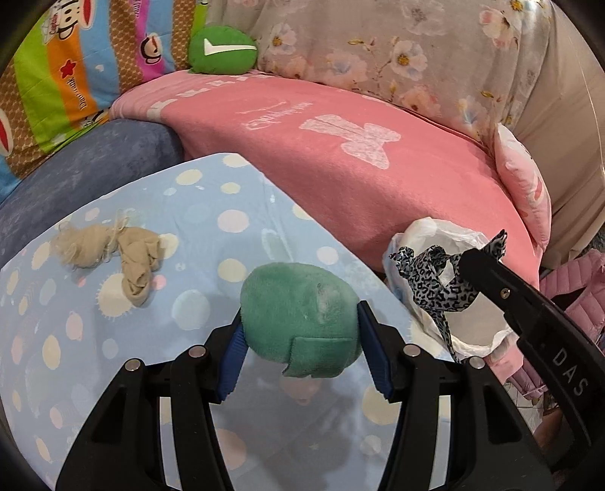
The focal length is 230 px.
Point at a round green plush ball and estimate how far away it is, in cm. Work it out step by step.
Position in the image: (299, 317)
Edge pixels: (241, 321), (358, 319)
Apparent size = √((358 − 241)² + (321 − 319)²) = 117 px
Real size ≈ 5.3 cm
Depth = focal length × real size ÷ apparent size = 230 × 5.3 ÷ 117 = 10.4 cm
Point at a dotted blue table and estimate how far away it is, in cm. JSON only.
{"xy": [212, 242], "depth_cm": 29.2}
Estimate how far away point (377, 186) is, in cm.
40.3
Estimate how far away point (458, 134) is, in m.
0.746
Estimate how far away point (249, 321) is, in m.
0.096
